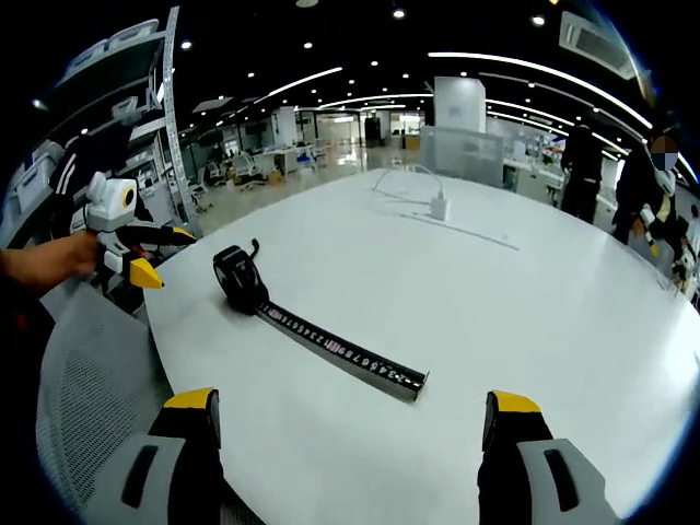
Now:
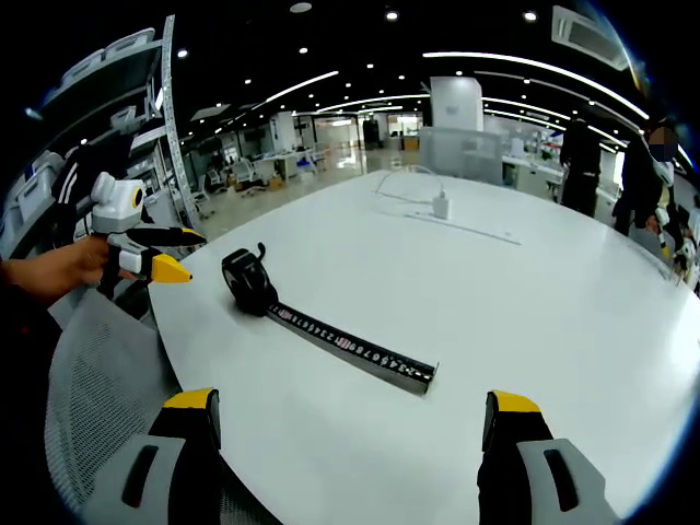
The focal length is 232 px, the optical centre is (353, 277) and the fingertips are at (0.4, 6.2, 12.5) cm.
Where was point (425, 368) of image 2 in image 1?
[415, 375]
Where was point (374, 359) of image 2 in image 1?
[363, 364]
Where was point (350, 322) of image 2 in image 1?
[341, 325]
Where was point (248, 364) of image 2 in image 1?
[238, 364]
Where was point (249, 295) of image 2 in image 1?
[240, 293]
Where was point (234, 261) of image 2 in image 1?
[225, 259]
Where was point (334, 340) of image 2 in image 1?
[323, 343]
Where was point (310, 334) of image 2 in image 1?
[299, 335]
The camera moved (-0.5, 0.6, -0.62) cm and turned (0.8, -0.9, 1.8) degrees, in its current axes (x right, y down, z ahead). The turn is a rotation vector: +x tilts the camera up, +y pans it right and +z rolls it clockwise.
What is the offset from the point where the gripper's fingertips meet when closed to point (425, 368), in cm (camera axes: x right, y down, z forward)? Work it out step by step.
Match in image 1: (415, 375)
Lens distortion: small
Corrected for the turn = (415, 375) rotated by (-0.8, 0.9, -1.8) degrees = (422, 377)
Shift in y = 377 - 368 = 9 px, too small to triangulate
Depth by eye ≈ 20.4 cm
Right of the camera ≈ 6.9 cm
Down from the camera ≈ 8.7 cm
Offset = (right, down, depth) - fingertips = (6.9, 8.7, 20.4) - (0.4, 6.2, 12.5) = (6.5, 2.5, 7.9) cm
Between the fingers? no
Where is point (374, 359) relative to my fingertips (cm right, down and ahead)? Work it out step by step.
Match in image 1: (363, 364)
Lens distortion: small
Corrected for the turn = (363, 364) rotated by (-0.8, 0.9, -1.8) degrees = (370, 367)
Shift in y = 367 - 359 = 8 px, too small to triangulate
Depth by eye ≈ 22.5 cm
Right of the camera ≈ 2.2 cm
Down from the camera ≈ 8.3 cm
Offset = (right, down, depth) - fingertips = (2.2, 8.3, 22.5) - (0.4, 6.2, 12.5) = (1.8, 2.1, 10.0) cm
Between the fingers? no
